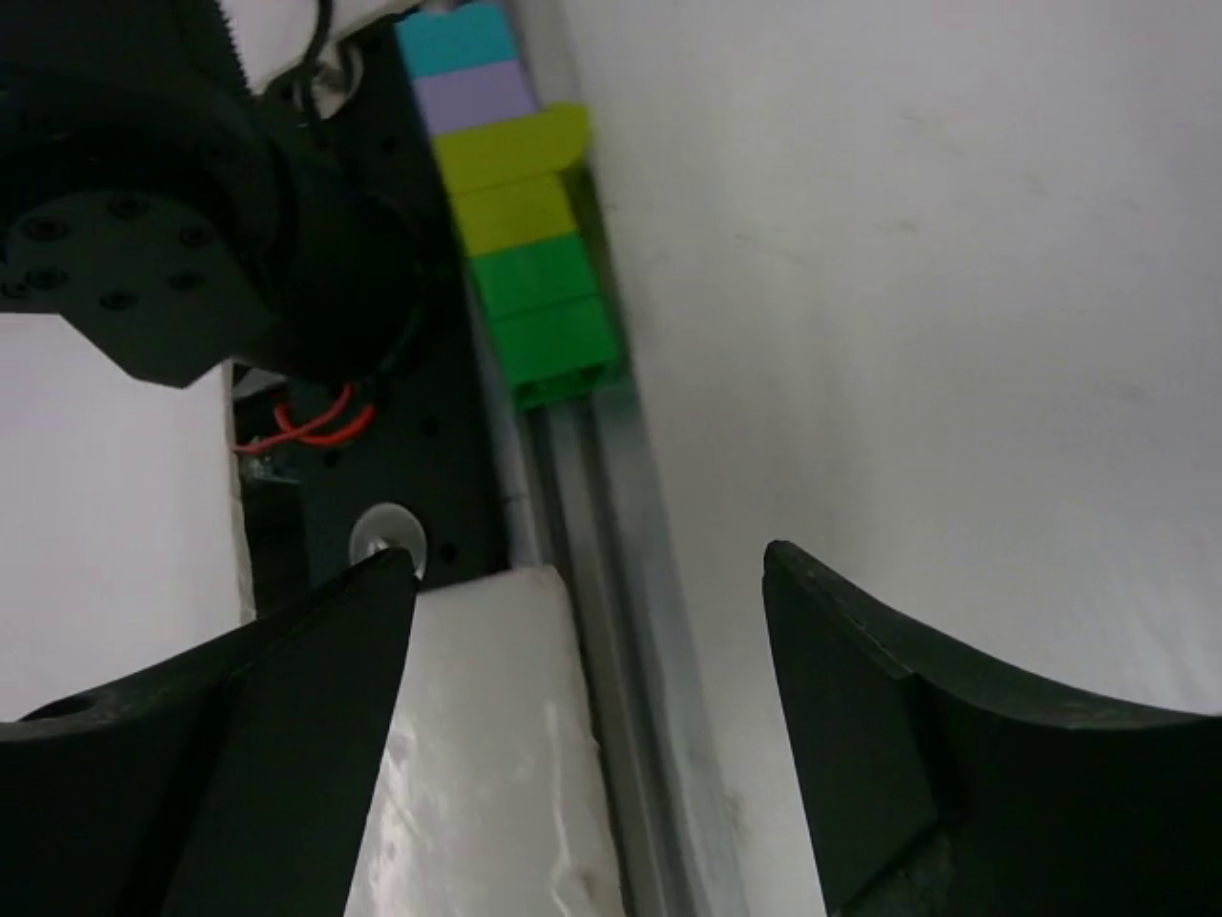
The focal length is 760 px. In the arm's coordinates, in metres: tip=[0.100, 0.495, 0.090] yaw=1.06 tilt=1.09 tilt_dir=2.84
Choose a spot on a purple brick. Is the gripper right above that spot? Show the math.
Purple brick: pixel (489, 94)
Going straight down, the gripper lands at: (680, 570)
Error right in the image ≈ -0.046 m
Error up in the image ≈ 0.138 m
Image right, in the arm's axes = (cos(yaw), sin(yaw)) = (cos(1.06), sin(1.06)) = (0.489, 0.872)
Image up, in the arm's axes = (-sin(yaw), cos(yaw)) = (-0.872, 0.489)
Move = error right * image right + error up * image up = -0.046 * (0.489, 0.872) + 0.138 * (-0.872, 0.489) = (-0.143, 0.027) m
Goal = tip + move = (0.100, 0.495) + (-0.143, 0.027) = (-0.043, 0.522) m
Distance to move = sqrt((-0.143)^2 + 0.027^2) = 0.146 m
Lined up (within 0.02 m)? 0.146 >= 0.02, so no
